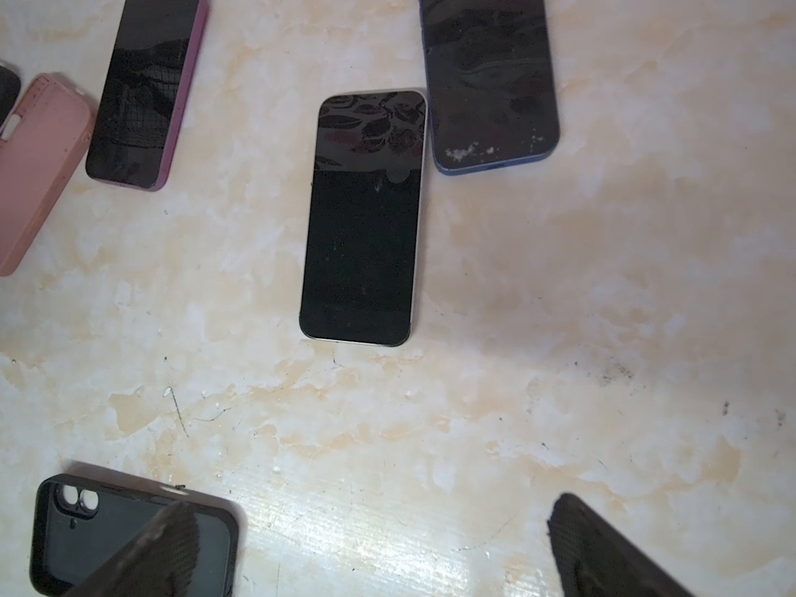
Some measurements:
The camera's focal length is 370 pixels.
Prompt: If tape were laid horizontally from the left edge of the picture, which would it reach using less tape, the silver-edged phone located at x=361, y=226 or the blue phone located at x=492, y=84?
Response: the silver-edged phone

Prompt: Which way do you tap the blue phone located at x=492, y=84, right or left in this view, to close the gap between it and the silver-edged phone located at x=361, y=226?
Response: left

